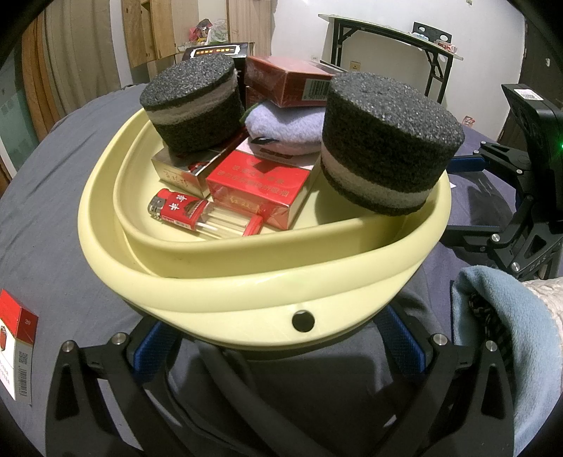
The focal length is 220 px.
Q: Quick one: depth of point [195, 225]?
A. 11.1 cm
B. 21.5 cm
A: A. 11.1 cm
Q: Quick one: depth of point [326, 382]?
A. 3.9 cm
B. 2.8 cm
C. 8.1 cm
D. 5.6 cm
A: C. 8.1 cm
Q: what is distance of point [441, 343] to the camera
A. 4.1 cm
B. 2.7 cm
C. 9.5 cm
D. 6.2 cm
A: D. 6.2 cm
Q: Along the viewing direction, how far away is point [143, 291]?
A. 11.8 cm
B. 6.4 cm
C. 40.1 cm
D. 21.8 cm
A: B. 6.4 cm
